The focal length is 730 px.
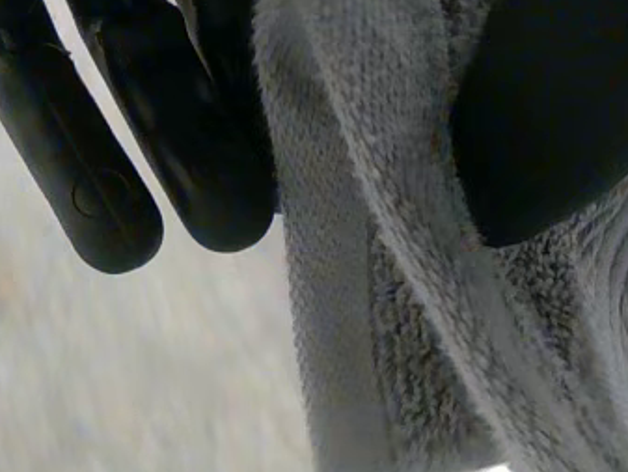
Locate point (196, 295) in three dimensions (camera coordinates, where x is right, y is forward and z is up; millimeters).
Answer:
(-104, 649, -53)

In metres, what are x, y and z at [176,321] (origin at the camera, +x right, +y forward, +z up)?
(-0.122, 0.644, -0.076)

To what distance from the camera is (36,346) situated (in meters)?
0.61

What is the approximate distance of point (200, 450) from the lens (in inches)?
25.75

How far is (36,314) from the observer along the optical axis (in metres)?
0.61

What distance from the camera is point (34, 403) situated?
1.996ft

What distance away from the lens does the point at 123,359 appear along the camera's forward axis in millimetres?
631

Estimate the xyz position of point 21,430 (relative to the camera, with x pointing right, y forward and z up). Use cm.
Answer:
(-24.5, 60.6, -16.3)

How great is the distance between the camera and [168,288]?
2.102 ft

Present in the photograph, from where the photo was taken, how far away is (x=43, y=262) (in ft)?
1.99

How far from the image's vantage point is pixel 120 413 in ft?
2.07

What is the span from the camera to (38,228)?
0.60 meters
